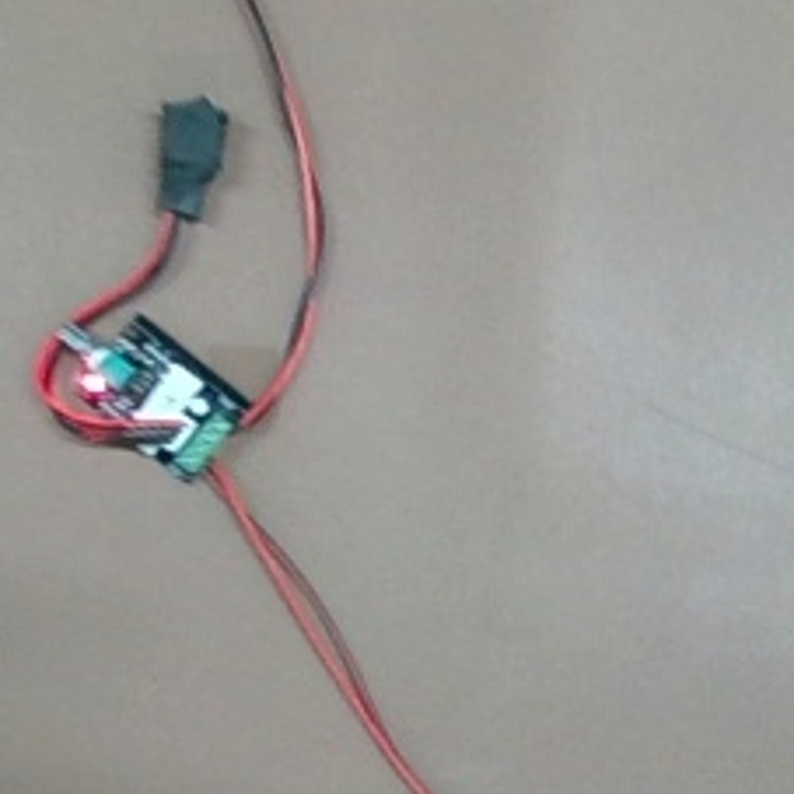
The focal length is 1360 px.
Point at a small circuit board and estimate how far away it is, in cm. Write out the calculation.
Location: (145, 379)
Endpoints: (82, 334), (220, 446)
Apparent size = √((220 − 82)² + (446 − 334)²) = 178 px
Physical size ≈ 5.9 cm
Depth = focal length × physical size ÷ apparent size = 1360 × 5.9 ÷ 178 = 45.1 cm
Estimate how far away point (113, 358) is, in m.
0.446
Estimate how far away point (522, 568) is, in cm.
47.2
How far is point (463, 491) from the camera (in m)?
0.469
